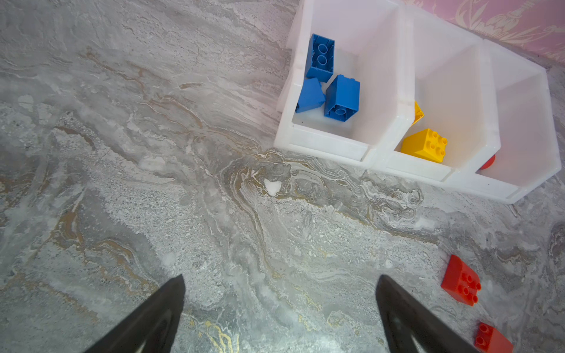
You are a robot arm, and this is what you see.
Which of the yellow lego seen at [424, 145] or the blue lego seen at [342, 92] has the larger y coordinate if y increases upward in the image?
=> the blue lego
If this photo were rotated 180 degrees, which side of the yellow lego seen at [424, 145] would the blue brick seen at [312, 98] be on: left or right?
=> right
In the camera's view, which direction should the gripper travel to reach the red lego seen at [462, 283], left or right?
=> right
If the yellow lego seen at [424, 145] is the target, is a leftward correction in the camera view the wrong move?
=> yes
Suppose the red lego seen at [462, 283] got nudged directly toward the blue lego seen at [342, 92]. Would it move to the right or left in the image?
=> left
